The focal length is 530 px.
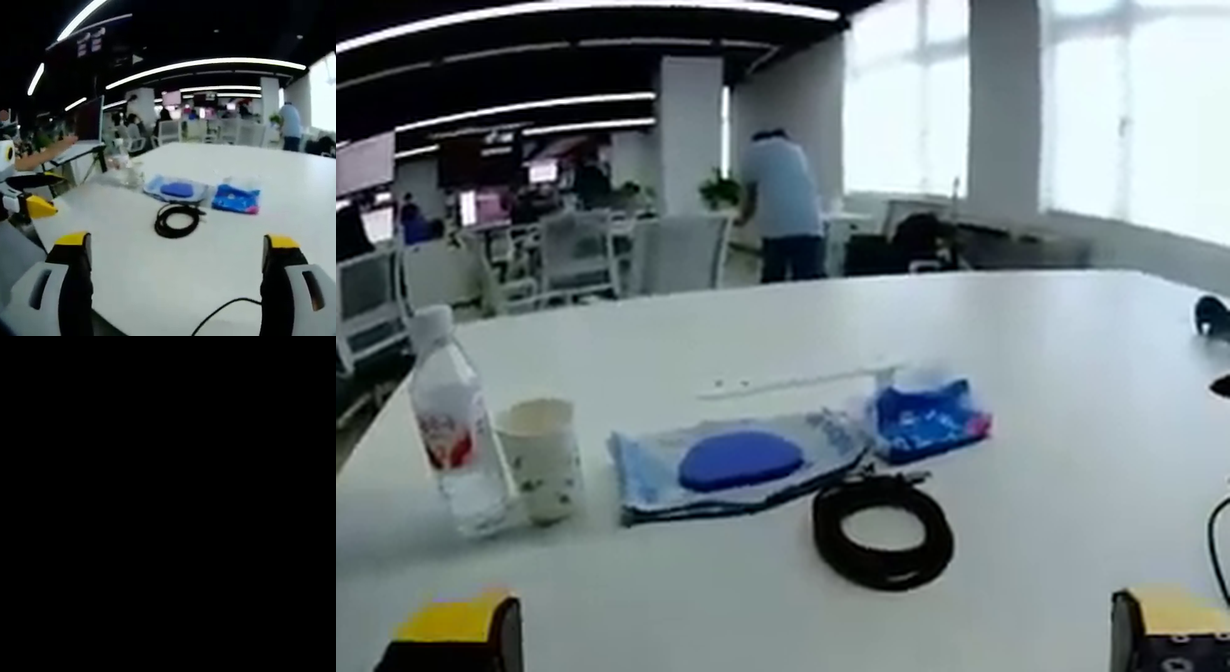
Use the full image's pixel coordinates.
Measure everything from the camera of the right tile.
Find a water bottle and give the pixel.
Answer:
[454, 427]

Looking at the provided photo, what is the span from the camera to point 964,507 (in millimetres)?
389

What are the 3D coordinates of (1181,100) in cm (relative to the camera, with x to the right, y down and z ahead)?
(193.9, -122.2, 183.9)

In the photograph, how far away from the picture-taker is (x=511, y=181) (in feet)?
9.692

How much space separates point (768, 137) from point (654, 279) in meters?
1.685

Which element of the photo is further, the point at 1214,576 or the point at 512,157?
the point at 512,157

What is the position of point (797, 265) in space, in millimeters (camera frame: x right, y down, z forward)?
(92, -432, 3252)

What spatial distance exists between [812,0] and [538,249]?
329.7 cm

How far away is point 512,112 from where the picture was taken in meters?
5.162

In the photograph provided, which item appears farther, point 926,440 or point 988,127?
point 988,127

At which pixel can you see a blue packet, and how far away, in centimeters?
(926, 419), 50.6 centimeters

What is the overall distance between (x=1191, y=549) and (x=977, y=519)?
18.8 cm

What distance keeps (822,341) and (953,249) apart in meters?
2.407

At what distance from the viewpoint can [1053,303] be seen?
1.102 meters

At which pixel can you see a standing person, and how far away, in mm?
(788, 204), 3196 mm

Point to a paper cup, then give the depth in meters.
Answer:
(542,457), 0.347 meters

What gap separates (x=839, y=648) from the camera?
10.12 inches

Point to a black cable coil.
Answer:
(880, 534)

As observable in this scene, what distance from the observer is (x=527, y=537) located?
1.140ft

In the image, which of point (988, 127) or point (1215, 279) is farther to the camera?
point (988, 127)

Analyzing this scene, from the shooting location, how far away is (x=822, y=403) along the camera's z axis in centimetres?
59.0

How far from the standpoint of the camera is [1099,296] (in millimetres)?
1208
